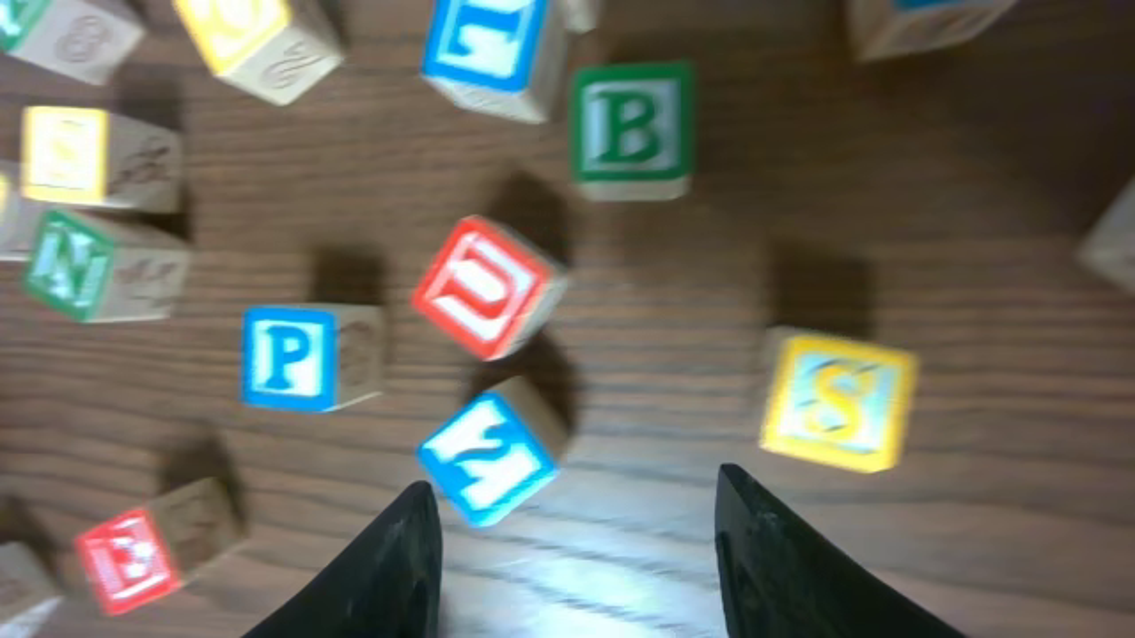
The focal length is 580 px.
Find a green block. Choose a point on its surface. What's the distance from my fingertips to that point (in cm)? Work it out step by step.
Where the fingertips would meet: pixel (561, 527), depth ≈ 9.5 cm
Green block: pixel (73, 257), depth ≈ 18.3 cm
Ahead = object depth − fingertip depth = 18.3 − 9.5 = 8.8 cm
Right of the fingertips ≈ -15.7 cm
Down from the fingertips ≈ -5.4 cm
Distance = √(ahead² + right² + down²) = √(8.8² + (-15.7)² + (-5.4)²) = 18.8 cm
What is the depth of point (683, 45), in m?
0.17
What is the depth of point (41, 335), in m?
0.23
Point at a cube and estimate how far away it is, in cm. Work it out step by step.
Position in the image: (632, 100)
Edge pixels: (573, 132), (692, 132)
Apparent span = 692 − 573 = 119 px
Actual span ≈ 3.0 cm
Depth = focal length × actual span / apparent span = 580 × 3.0 / 119 = 14.6 cm
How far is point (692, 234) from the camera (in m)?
0.17
